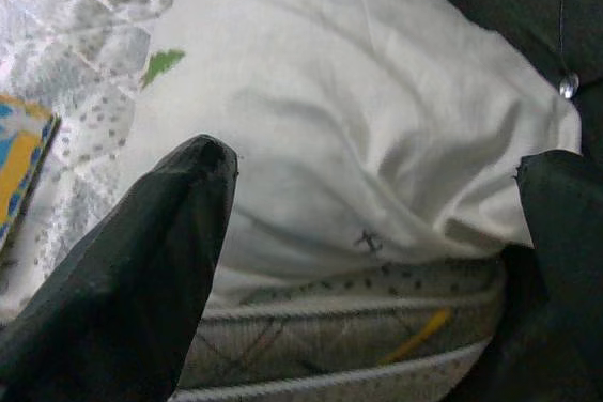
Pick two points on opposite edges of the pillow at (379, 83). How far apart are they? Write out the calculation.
Actual size ≈ 31.0 cm
Endpoints: (133, 129), (522, 57)
Apparent size = √((522 − 133)² + (129 − 57)²) = 396 px
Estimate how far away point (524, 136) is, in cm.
29.5
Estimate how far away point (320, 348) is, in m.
0.34
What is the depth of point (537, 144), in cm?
29.5
